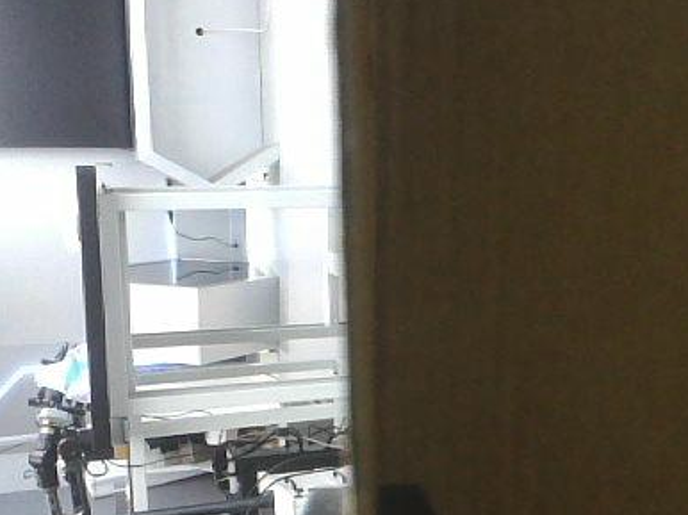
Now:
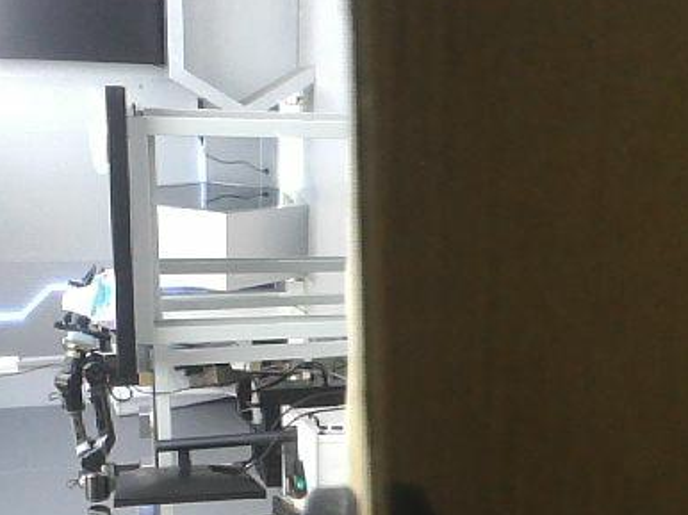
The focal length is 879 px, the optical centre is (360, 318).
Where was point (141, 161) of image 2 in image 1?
[112, 236]
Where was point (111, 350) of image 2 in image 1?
[85, 425]
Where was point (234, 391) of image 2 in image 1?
[209, 465]
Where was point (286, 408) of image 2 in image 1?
[262, 475]
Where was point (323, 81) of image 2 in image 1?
[287, 158]
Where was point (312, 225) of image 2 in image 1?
[283, 296]
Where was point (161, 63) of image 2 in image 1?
[130, 146]
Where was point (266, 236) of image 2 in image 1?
[238, 308]
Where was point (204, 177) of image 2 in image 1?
[174, 254]
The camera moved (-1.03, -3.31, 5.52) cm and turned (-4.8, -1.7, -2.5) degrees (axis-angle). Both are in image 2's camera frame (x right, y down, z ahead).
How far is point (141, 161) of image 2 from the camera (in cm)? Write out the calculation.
Same point in image 1: (112, 236)
Lens distortion: small
With the camera's turn undone = (112, 236) rotated by (4.8, 1.7, 2.5) degrees = (143, 152)
Shift in y = 152 - 161 = -9 px, too small to triangulate
Depth ≈ 221.9 cm
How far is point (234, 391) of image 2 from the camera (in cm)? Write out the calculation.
Same point in image 1: (209, 465)
Lens distortion: small
With the camera's turn undone = (209, 465) rotated by (4.8, 1.7, 2.5) degrees = (233, 384)
Shift in y = 384 - 391 = -7 px, too small to triangulate
Depth ≈ 326.4 cm
